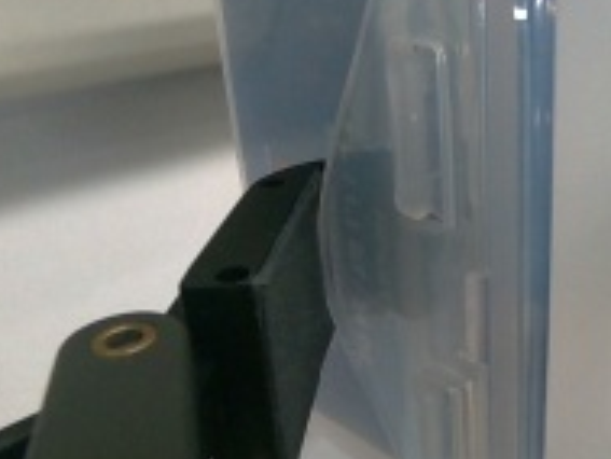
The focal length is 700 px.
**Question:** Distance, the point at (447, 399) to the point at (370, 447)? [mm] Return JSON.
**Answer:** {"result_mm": 56}

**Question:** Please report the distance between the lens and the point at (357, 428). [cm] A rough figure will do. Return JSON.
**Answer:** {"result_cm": 16}

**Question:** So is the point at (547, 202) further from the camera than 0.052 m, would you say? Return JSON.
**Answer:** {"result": true}

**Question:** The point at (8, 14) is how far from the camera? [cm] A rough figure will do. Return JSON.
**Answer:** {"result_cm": 26}

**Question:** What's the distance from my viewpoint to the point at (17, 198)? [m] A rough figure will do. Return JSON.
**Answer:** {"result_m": 0.24}

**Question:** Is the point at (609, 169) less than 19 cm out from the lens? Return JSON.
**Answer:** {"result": true}

